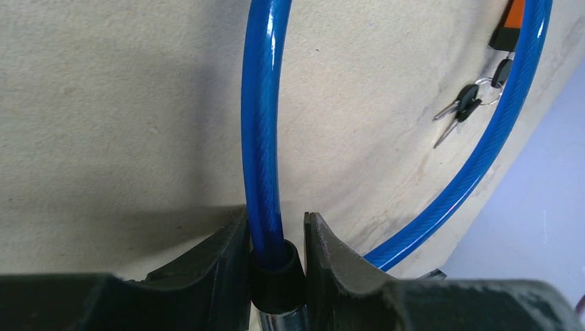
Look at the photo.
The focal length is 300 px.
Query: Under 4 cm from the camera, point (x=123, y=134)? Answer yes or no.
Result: no
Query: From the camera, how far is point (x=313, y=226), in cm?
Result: 11.5 cm
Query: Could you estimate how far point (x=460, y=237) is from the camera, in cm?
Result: 56.9 cm
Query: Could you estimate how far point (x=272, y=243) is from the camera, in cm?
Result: 10.6 cm
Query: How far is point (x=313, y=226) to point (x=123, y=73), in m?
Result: 0.082 m
